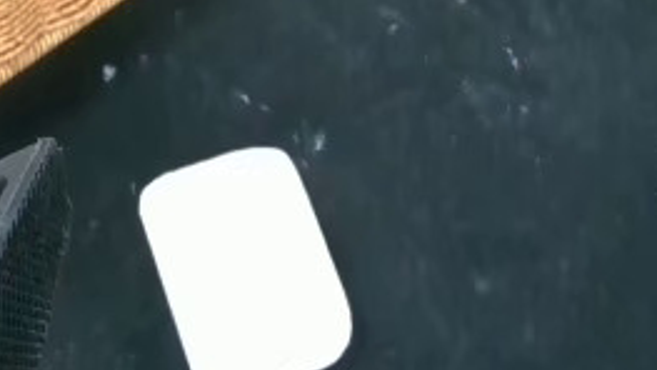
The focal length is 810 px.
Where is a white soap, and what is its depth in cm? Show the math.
Location: (251, 281)
Endpoints: (169, 298), (325, 245)
Size in pixels = sqrt((325 - 169)**2 + (298 - 245)**2) = 165 px
Physical size ~ 5.9 cm
Distance = focal length * physical size / size in pixels = 810 * 5.9 / 165 = 29.0 cm
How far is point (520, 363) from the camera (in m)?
0.311
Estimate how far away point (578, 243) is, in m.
0.335
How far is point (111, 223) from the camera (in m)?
0.308
